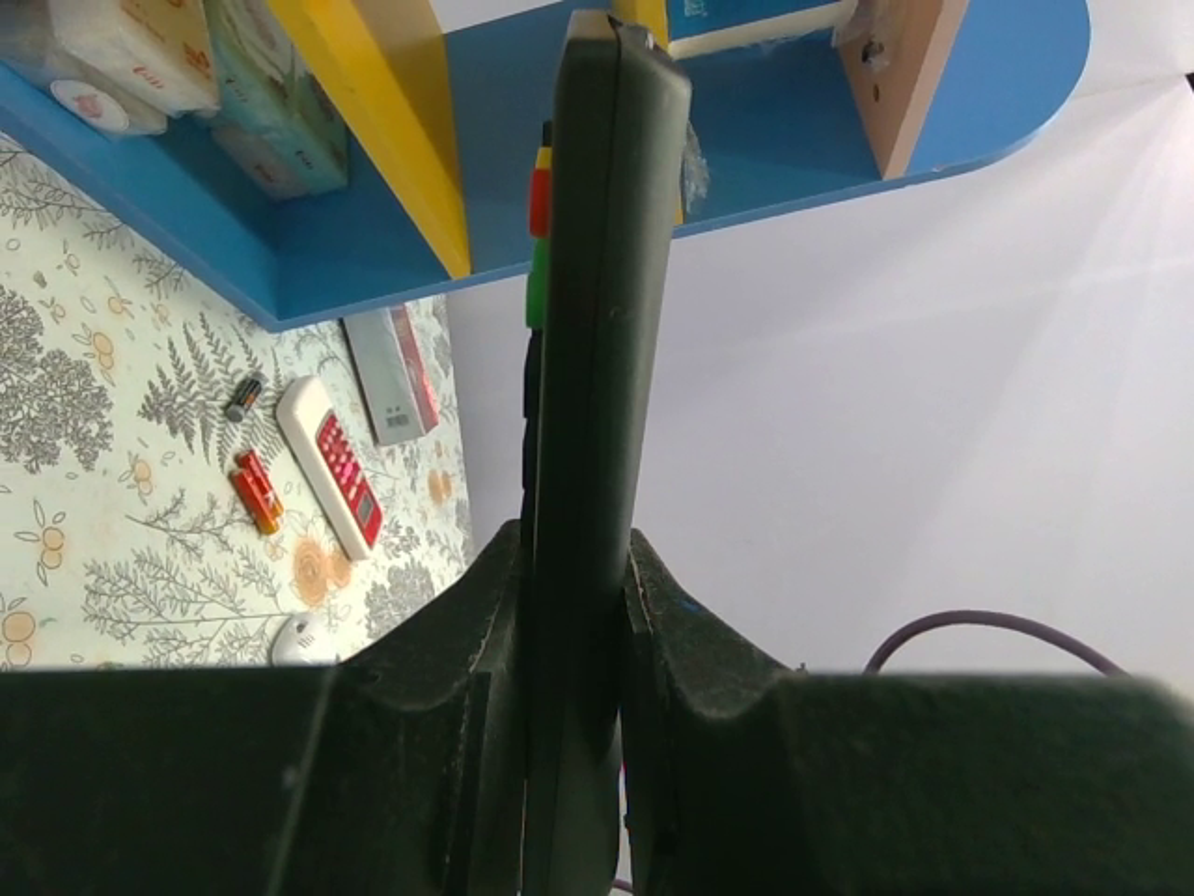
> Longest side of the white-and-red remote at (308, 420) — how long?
Around 13.1 cm.
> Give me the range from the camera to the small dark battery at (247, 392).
Around 42.9 cm.
